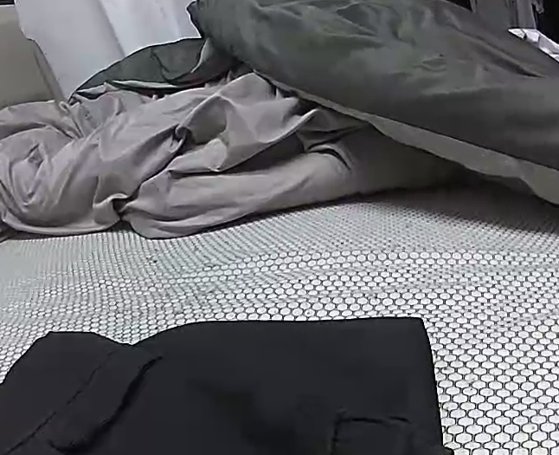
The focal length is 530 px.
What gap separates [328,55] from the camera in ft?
2.17

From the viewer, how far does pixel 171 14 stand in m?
1.75

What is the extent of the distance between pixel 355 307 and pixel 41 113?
0.90 m

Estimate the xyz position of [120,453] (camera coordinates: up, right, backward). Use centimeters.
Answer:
(-11.4, -8.1, -24.4)

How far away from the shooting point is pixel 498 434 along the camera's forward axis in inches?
9.78

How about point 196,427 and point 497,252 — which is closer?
point 196,427

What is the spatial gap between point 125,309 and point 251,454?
30.7 cm

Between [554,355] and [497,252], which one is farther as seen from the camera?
[497,252]

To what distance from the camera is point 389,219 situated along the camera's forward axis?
619 millimetres

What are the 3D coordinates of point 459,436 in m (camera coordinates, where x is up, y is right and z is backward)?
(-0.103, 0.098, -0.252)

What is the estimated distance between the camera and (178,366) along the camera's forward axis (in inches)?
12.35

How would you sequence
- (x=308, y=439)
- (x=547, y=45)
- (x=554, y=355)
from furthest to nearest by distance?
1. (x=547, y=45)
2. (x=554, y=355)
3. (x=308, y=439)

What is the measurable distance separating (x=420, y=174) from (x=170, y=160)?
353 mm

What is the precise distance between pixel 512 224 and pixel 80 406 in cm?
47.1

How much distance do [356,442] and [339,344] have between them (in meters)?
0.13

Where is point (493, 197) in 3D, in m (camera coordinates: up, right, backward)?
(0.049, 0.272, -0.640)

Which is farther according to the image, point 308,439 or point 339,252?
point 339,252

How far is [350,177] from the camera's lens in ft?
2.32

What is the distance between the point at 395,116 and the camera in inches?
23.35

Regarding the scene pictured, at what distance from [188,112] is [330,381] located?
58.1 cm

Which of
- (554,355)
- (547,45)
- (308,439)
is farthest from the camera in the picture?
(547,45)

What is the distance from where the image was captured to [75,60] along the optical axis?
1.86 meters

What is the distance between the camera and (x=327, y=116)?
705 mm
